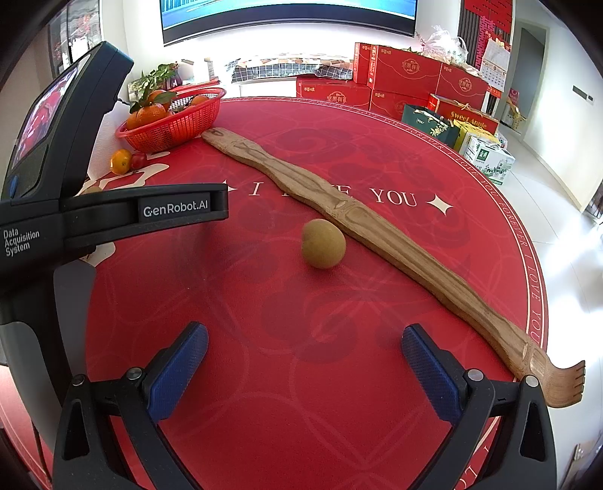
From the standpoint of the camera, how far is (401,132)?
0.881 feet

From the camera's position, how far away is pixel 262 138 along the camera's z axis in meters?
0.242

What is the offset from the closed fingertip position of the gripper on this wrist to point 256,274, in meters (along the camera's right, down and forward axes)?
(-0.028, -0.027, 0.003)

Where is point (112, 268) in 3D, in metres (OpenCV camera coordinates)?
(-0.148, 0.008, 0.134)

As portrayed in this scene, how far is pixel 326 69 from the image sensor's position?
1087mm

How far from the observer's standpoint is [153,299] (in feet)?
0.398

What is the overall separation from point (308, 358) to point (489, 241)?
0.569 feet

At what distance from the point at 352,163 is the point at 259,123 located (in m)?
0.157

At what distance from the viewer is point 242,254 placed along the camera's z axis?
141 millimetres

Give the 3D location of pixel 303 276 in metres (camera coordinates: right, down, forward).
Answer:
(0.000, 0.011, 0.132)

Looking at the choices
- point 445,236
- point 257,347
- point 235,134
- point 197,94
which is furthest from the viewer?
point 197,94

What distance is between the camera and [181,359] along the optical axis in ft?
0.255

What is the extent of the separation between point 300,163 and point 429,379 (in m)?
0.197

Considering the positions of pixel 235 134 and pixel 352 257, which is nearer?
pixel 352 257

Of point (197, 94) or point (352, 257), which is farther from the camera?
point (197, 94)

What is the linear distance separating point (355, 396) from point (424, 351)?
3.9 cm

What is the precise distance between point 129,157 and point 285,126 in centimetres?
20.4

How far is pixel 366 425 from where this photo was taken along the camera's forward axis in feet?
0.275

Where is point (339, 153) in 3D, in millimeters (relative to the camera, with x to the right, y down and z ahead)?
(37, -106, 218)

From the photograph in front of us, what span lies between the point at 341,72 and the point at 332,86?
0.857 ft

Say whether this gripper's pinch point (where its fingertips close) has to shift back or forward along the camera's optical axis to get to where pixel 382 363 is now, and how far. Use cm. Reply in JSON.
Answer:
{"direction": "back", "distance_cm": 2.7}

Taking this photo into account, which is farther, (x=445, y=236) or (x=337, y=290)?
(x=445, y=236)

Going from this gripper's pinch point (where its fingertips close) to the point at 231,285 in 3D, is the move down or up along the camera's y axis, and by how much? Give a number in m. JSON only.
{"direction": "up", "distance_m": 0.021}

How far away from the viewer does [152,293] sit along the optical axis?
4.85 inches

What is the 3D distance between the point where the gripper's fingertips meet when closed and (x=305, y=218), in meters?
0.071

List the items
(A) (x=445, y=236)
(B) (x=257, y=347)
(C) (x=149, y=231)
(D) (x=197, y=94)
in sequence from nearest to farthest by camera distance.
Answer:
1. (C) (x=149, y=231)
2. (B) (x=257, y=347)
3. (A) (x=445, y=236)
4. (D) (x=197, y=94)

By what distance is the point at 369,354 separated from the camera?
0.105 metres
